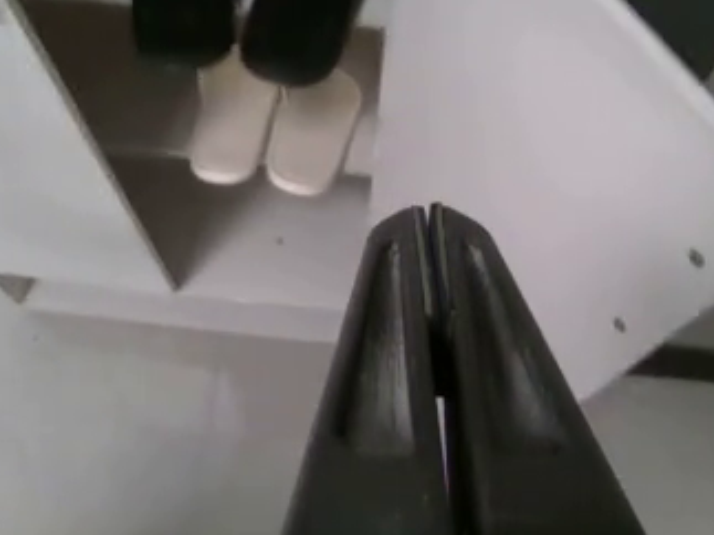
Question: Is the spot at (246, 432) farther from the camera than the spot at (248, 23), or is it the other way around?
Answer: the spot at (246, 432)

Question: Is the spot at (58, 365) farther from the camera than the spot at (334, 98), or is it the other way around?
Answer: the spot at (58, 365)

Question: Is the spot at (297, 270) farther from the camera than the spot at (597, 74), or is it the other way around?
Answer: the spot at (297, 270)

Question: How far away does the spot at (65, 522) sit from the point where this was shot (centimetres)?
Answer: 108.2 cm

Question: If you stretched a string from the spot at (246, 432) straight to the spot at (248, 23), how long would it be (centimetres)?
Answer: 71.6 cm

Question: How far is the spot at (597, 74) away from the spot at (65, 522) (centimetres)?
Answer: 103.3 cm

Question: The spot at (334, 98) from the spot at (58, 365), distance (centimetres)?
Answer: 65.4 cm

